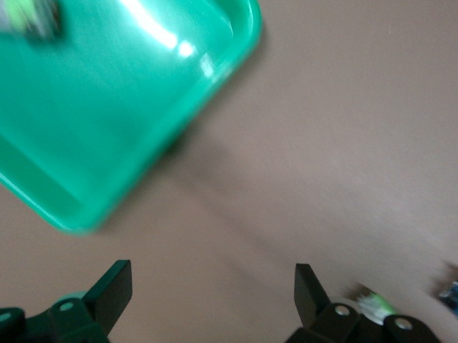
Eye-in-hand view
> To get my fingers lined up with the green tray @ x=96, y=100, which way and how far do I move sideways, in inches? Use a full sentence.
Taken left-right from the claw, the green tray @ x=96, y=100 is located 4.2 in to the left.
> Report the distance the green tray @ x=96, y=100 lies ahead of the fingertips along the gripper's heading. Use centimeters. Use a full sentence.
For the fingertips to be even with the green tray @ x=96, y=100, the arm must advance 8.7 cm.
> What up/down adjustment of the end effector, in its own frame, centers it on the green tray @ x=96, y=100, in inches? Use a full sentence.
For the arm to point straight at the green tray @ x=96, y=100, its up/down shift in gripper coordinates is 4.7 in up.
